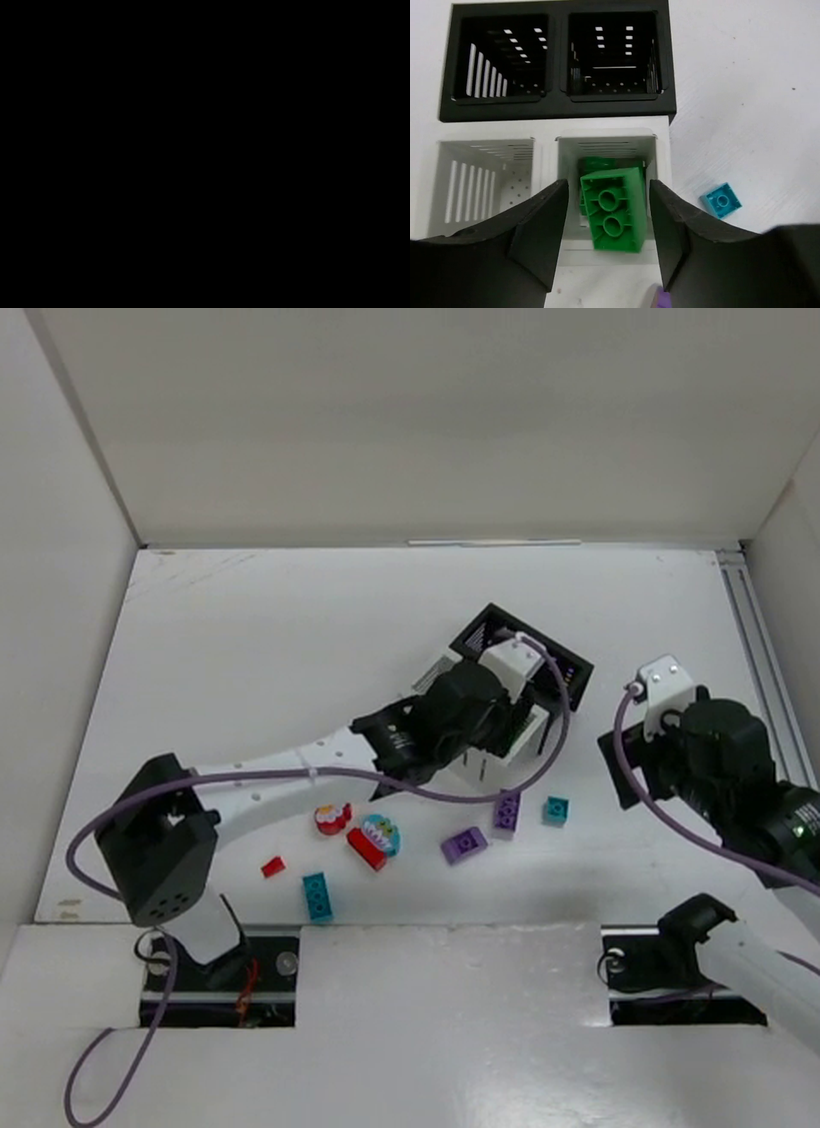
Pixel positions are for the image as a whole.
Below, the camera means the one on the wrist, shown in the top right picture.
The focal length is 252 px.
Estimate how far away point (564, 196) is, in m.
0.146
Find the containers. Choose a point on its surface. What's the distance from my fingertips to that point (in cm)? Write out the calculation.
Where the fingertips would meet: pixel (606, 184), depth: about 14.9 cm
Containers: pixel (552, 114), depth: about 19.4 cm
Forward = object depth - fingertip depth = 19.4 - 14.9 = 4.5 cm
Right of the fingertips: about -4.4 cm
Down from the fingertips: about -4.9 cm
Total distance = sqrt(forward^2 + right^2 + down^2) = sqrt(4.5^2 + (-4.4)^2 + (-4.9)^2) = 8.0 cm
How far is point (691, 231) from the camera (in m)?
0.072
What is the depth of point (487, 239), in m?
0.063
